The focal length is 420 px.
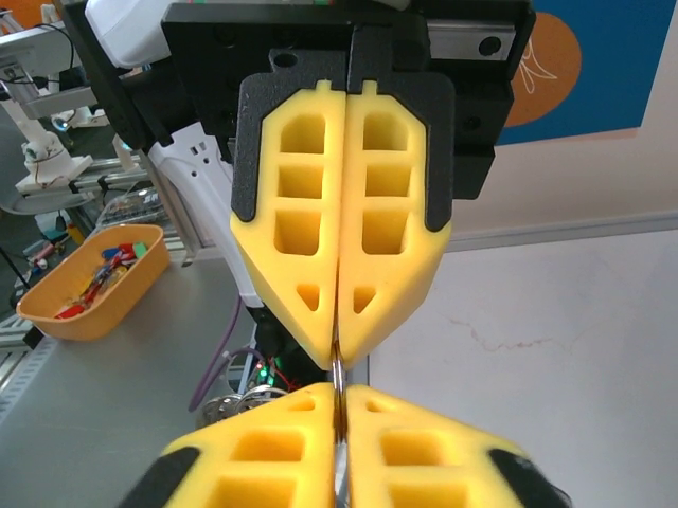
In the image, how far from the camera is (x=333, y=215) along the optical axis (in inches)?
3.68

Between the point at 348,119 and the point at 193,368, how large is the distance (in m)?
0.563

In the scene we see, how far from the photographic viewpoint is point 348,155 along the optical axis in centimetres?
9.8

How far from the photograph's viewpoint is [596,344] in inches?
20.02

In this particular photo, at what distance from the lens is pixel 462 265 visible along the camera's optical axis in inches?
25.97

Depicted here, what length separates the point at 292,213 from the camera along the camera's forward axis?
95 millimetres

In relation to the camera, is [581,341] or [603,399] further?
[581,341]

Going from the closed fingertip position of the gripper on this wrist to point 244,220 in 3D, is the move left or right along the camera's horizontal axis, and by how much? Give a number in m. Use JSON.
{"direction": "left", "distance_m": 0.022}

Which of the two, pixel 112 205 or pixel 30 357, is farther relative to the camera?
pixel 112 205

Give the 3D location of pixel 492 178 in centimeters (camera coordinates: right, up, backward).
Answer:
(26.8, 13.1, -71.7)

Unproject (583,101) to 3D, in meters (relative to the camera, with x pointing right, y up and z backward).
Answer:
(0.375, 0.233, -0.627)

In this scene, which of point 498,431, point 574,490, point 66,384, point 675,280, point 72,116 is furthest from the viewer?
point 72,116

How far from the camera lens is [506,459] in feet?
0.200

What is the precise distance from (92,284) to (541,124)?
2.699 feet

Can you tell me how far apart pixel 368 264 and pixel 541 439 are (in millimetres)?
443

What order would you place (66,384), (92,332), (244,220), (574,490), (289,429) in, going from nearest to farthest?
(289,429)
(244,220)
(574,490)
(66,384)
(92,332)

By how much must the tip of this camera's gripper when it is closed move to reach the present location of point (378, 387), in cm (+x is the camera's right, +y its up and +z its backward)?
(5.0, -13.2, -42.1)

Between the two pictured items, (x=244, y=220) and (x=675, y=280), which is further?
(x=675, y=280)

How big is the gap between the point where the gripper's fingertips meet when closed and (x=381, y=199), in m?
0.047

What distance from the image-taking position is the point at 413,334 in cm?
57.0

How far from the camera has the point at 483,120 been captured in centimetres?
13.4

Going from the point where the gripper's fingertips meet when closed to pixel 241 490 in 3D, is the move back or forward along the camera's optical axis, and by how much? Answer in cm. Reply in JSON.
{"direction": "back", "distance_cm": 3.5}

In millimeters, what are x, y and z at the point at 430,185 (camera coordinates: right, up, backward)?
(21, 16, -95)

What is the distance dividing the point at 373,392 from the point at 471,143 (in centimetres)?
9.5

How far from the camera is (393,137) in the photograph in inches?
4.05

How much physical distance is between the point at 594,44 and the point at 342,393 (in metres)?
0.689

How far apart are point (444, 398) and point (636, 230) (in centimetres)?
48.4
